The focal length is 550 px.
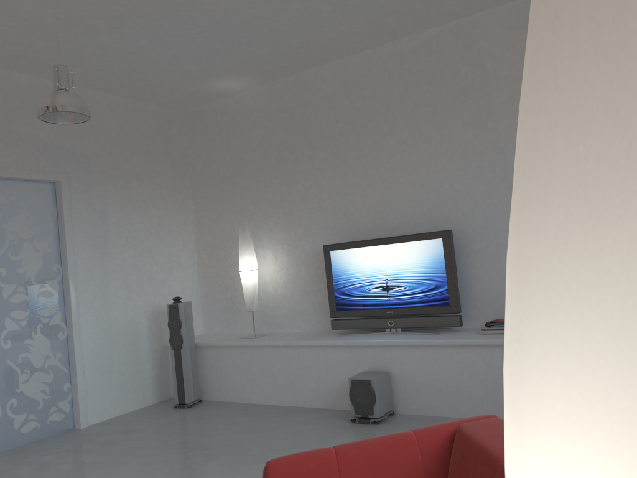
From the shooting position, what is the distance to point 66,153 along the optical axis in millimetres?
5646

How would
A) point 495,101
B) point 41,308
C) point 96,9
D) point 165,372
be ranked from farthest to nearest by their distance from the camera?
point 165,372
point 41,308
point 495,101
point 96,9

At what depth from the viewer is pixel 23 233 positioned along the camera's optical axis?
208 inches

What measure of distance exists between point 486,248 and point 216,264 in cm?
335

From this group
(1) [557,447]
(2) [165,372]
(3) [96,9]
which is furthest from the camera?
(2) [165,372]

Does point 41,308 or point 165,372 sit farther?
point 165,372

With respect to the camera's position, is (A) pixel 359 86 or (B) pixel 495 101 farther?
(A) pixel 359 86

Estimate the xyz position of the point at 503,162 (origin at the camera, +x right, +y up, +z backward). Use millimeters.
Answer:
(1649, 685, -4916)

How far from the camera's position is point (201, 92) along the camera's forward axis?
642 cm

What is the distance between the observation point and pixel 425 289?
5.08 metres

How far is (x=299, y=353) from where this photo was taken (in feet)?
17.8

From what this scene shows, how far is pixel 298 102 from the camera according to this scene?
6.11 meters

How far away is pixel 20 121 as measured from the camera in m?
5.28

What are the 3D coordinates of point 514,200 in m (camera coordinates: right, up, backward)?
(0.13, 0.03, -0.37)

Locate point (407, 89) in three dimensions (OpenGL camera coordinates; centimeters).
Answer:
(87, 146, -540)

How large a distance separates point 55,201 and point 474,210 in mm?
4139

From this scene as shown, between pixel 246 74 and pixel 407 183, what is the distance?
2.14 metres

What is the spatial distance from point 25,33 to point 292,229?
3117mm

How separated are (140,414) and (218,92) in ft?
12.1

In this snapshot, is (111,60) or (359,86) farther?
(359,86)

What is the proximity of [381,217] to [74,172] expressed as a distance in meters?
3.19

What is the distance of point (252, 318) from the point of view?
257 inches

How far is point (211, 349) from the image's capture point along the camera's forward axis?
6074 mm
